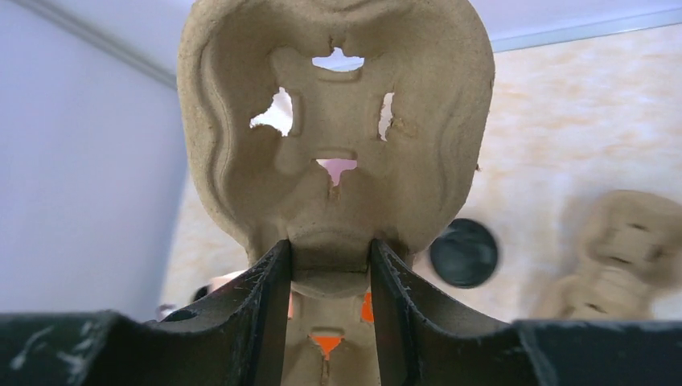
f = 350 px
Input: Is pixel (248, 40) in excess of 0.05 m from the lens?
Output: yes
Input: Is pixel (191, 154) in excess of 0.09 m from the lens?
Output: yes
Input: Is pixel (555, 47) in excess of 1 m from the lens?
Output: no
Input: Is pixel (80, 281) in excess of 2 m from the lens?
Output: no
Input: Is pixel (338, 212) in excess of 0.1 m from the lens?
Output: yes
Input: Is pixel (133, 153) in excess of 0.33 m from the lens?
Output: yes
